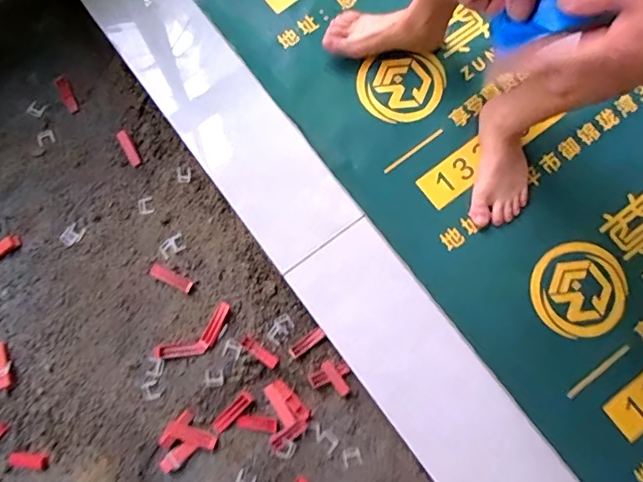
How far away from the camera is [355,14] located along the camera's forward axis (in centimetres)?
89.1

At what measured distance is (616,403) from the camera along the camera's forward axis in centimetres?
82.6

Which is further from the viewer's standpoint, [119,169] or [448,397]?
[119,169]

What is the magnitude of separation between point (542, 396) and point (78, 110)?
102.8cm

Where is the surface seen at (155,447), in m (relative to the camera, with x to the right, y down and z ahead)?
(-0.296, 0.369, 0.827)

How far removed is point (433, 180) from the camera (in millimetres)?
878

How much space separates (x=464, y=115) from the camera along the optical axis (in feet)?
2.963

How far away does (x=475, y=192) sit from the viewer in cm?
85.0

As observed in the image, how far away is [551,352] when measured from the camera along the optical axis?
833 mm

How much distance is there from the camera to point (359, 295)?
2.720 ft

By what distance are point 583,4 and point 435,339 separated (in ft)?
1.860

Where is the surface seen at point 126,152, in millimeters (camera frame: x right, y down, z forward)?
(-385, -174, 909)

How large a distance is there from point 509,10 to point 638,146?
66.0 centimetres

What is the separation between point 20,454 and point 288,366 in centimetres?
51.0

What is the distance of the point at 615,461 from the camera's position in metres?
0.809

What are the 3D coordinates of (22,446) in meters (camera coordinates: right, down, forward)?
(-0.544, 0.373, 0.826)

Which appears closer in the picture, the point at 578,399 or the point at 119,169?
the point at 578,399

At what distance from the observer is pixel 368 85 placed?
0.909 metres

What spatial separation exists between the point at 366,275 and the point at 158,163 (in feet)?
1.509

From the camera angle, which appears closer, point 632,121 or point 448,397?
point 448,397

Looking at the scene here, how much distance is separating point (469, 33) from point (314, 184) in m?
0.424
